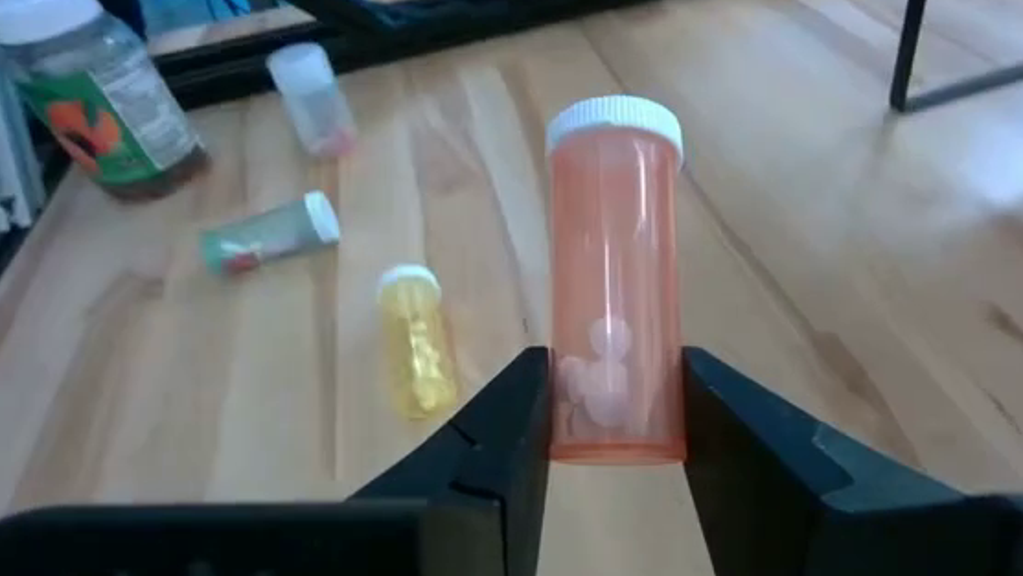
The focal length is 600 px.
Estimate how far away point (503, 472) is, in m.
0.062
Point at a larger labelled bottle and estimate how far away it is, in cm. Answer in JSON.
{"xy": [91, 83], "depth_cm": 31.1}
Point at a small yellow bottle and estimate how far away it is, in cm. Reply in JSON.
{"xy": [414, 335], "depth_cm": 25.0}
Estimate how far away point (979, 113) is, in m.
0.324
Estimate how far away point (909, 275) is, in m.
0.250
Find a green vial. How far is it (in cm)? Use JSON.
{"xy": [267, 236], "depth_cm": 30.0}
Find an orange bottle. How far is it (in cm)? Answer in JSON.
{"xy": [615, 282], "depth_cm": 9.4}
